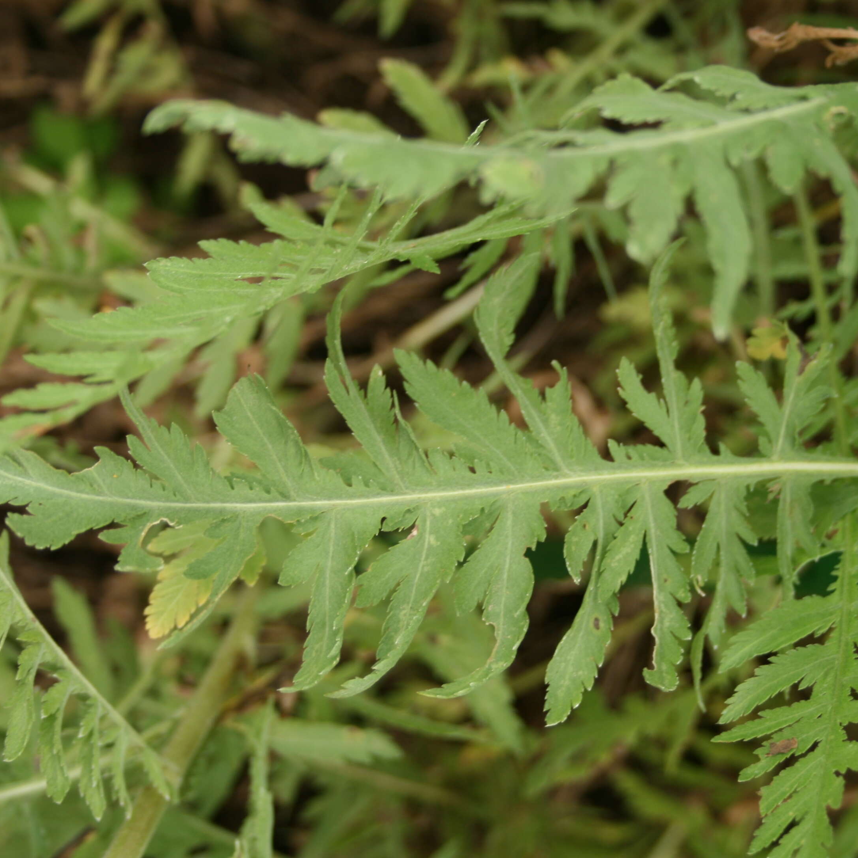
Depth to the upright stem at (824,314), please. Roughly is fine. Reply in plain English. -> I'd say 227 millimeters.
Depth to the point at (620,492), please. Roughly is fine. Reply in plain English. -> I'd say 182 millimeters.
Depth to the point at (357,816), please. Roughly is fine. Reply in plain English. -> I'd say 304 millimeters.
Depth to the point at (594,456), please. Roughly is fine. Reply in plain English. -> I'd say 181 millimeters.
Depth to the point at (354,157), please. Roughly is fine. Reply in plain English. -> I'd say 133 millimeters.
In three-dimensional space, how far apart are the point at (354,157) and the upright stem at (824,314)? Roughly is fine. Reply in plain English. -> Roughly 115 millimeters.
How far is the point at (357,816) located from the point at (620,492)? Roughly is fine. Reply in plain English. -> Somewhere around 150 millimeters.
